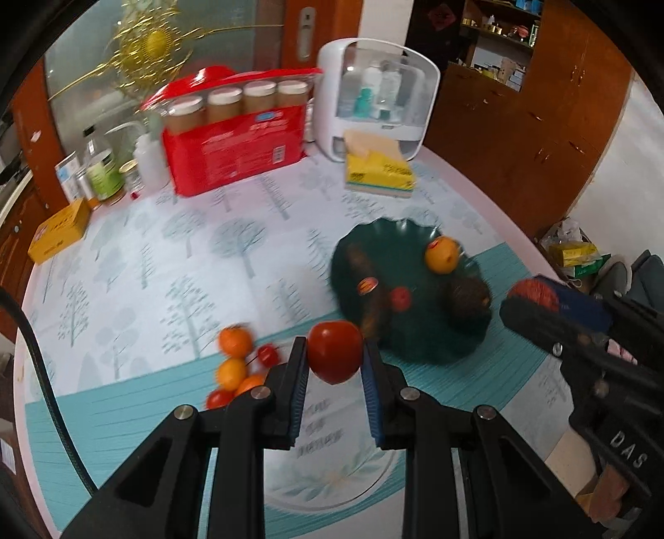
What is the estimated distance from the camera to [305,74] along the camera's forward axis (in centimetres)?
35.8

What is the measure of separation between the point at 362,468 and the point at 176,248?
15.43 inches

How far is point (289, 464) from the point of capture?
205 millimetres

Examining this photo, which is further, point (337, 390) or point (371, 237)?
point (371, 237)

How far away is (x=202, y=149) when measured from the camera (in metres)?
0.347

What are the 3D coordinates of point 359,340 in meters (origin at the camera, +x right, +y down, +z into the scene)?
(0.013, 0.026, 0.112)

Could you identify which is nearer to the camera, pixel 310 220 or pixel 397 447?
pixel 397 447

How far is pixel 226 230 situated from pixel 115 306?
0.216m

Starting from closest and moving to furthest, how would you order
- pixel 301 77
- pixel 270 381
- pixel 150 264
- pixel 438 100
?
pixel 270 381, pixel 150 264, pixel 301 77, pixel 438 100

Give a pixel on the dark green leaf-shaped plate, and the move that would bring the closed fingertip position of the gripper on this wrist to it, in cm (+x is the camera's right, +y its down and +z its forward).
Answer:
(418, 343), offset (10.6, 4.1, 15.8)

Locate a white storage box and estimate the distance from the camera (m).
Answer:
(374, 99), 0.451 m

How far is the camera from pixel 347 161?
0.457m

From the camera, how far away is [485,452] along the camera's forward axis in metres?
0.047

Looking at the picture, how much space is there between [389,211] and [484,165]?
5.627 feet

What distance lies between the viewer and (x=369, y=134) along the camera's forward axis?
17.71 inches

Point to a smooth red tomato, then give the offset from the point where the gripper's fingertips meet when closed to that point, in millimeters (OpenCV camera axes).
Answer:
(335, 351), offset (2, -5, -25)

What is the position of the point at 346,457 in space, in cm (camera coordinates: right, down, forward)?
(1.6, 18.0, 21.6)

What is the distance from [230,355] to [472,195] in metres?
0.607

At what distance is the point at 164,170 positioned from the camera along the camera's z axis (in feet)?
1.384

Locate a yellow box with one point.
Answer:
(58, 236)

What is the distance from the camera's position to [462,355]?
0.267 m
